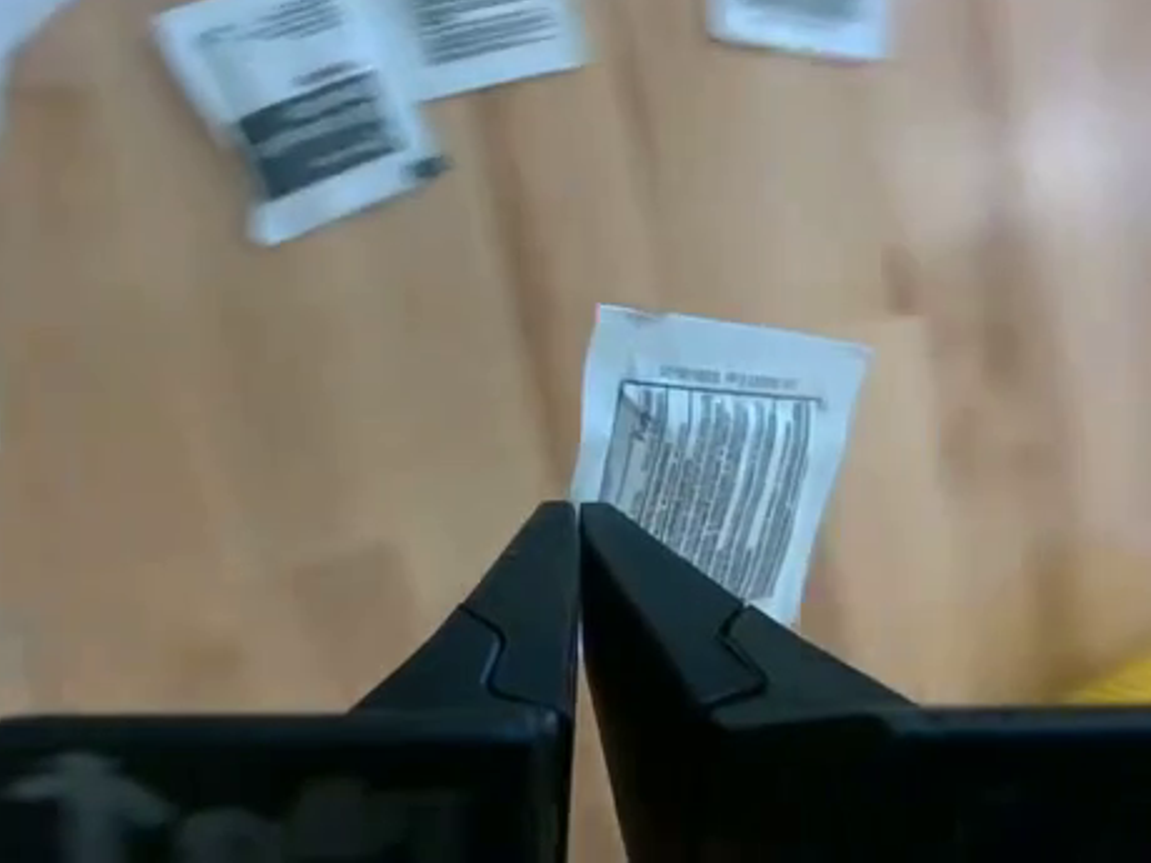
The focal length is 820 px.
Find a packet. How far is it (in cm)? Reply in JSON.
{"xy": [289, 76], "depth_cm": 19.3}
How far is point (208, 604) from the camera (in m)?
0.199
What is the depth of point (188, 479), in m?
0.195
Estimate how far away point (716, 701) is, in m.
0.061
